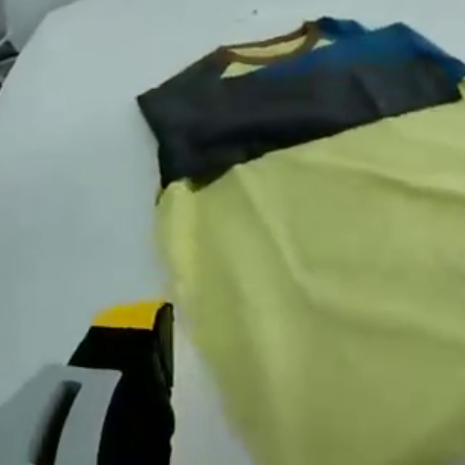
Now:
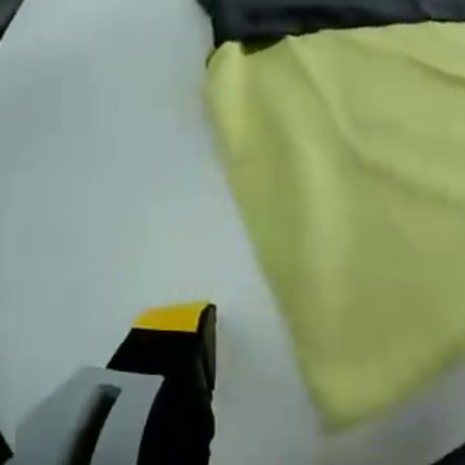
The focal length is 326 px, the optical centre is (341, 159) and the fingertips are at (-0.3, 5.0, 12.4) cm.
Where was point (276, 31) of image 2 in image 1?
[222, 161]
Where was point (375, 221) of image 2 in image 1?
[329, 363]
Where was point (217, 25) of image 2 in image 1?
[163, 159]
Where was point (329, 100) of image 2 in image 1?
[278, 236]
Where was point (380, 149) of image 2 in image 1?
[332, 287]
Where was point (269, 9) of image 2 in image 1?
[215, 134]
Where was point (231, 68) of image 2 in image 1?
[180, 210]
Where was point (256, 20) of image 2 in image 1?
[202, 150]
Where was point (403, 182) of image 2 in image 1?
[358, 320]
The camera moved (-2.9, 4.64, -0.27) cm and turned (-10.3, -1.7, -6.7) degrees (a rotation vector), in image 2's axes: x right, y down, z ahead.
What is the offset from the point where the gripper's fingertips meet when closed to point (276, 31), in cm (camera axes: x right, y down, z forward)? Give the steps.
In image 1: (222, 161)
Lens distortion: too large to triangulate
Depth by eye ≈ 22.9 cm
Right of the camera ≈ -4.9 cm
Down from the camera ≈ -9.7 cm
From the fingertips = (right, down, depth) - fingertips = (-4.9, -9.7, 22.9) - (-0.3, 5.0, 12.4) = (-4.6, -14.7, 10.5) cm
Is that point where the fingertips would close? no
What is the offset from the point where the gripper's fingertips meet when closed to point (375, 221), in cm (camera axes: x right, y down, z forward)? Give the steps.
In image 1: (329, 363)
Lens distortion: too large to triangulate
Depth by eye ≈ 16.5 cm
Right of the camera = (x - centre x) × depth / focal length = (375 - 341) × 16.5 / 326 = 1.7 cm
Down from the camera = (y - centre y) × depth / focal length = (221 - 159) × 16.5 / 326 = 3.1 cm
From the fingertips = (right, down, depth) - fingertips = (1.7, 3.1, 16.5) - (-0.3, 5.0, 12.4) = (2.0, -1.9, 4.1) cm
Is that point where the fingertips would close? no
